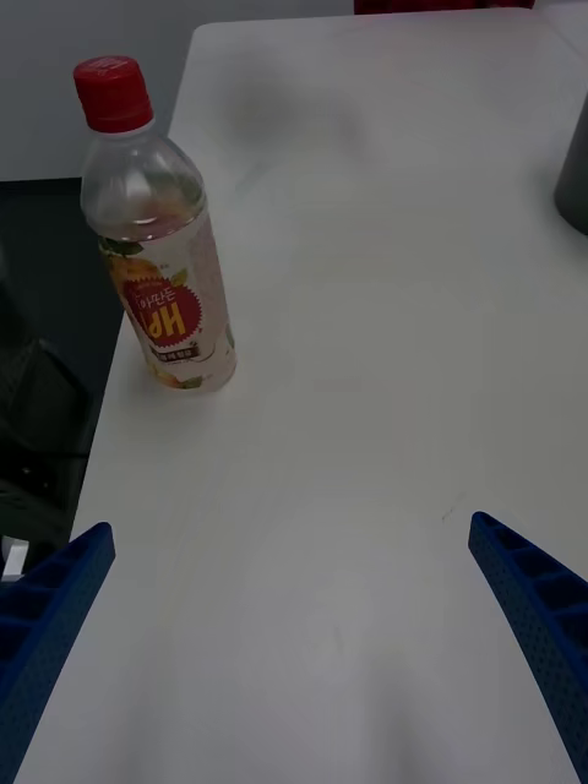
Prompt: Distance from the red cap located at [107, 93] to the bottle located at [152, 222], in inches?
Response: Somewhere around 2.3 inches.

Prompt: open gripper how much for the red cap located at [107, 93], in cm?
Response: It's about 2.9 centimetres across.

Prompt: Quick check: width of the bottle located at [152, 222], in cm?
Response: I'd put it at 6.3 centimetres.

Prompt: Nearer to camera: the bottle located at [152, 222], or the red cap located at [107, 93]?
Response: The closer one is the red cap.

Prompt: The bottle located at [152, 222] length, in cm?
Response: I make the bottle located at [152, 222] about 20.5 centimetres.

